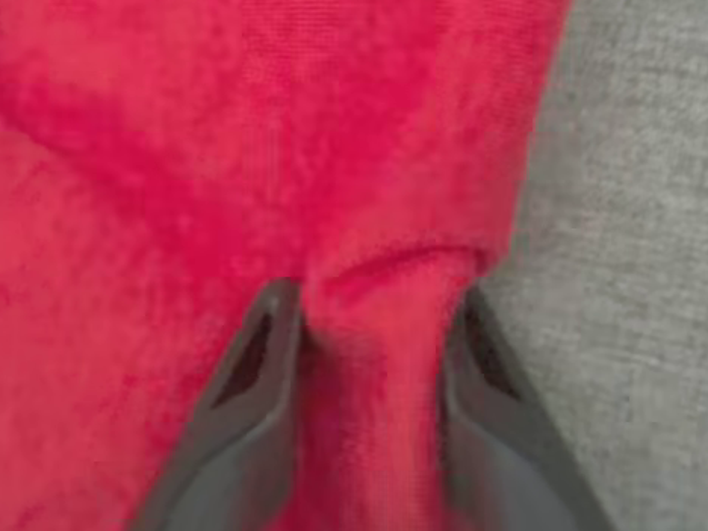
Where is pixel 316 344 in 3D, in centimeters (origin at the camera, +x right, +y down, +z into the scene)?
(-0.5, 1.0, 9.4)

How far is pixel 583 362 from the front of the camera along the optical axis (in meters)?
0.094

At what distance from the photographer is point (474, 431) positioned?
76 millimetres

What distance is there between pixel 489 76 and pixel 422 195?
16 millimetres

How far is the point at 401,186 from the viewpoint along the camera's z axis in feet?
0.295

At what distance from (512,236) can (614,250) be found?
0.042ft

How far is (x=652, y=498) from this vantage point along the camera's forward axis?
0.090m

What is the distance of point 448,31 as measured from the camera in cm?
8.8

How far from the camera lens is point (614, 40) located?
0.322 ft

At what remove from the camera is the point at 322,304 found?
0.095 meters

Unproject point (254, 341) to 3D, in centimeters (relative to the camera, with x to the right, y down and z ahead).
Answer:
(-1.2, 0.9, 8.9)

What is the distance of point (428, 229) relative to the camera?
89 mm

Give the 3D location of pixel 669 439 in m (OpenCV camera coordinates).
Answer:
(0.038, 0.021, 0.090)

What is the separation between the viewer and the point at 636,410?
0.301ft

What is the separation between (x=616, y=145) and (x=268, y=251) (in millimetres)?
48
